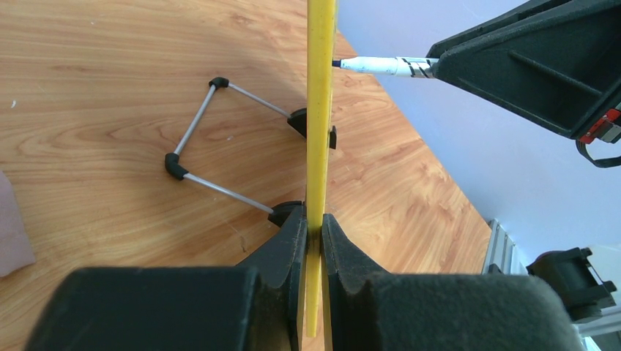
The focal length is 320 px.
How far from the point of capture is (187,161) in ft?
0.91

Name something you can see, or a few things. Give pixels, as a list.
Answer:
- thin wire stand (189, 130)

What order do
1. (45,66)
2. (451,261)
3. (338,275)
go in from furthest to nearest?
(451,261)
(45,66)
(338,275)

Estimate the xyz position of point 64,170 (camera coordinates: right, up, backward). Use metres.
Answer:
(-0.169, 0.005, -0.210)

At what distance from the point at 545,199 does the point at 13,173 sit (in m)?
0.86

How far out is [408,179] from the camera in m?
0.56

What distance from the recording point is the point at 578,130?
160 millimetres

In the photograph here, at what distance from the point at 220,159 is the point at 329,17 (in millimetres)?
251

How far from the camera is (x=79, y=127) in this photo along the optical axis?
232 millimetres

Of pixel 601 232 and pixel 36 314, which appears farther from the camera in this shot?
pixel 601 232

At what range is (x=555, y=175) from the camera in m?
0.67

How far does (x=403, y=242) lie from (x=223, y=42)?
36.4 cm

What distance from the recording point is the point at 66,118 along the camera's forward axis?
0.753 ft

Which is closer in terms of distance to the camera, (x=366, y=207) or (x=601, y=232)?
(x=366, y=207)

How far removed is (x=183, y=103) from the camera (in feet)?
1.03

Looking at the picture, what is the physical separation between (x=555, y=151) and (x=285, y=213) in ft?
2.14

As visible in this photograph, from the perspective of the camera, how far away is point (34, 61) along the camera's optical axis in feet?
0.78

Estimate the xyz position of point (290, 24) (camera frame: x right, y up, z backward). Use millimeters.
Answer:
(-49, 296, -602)
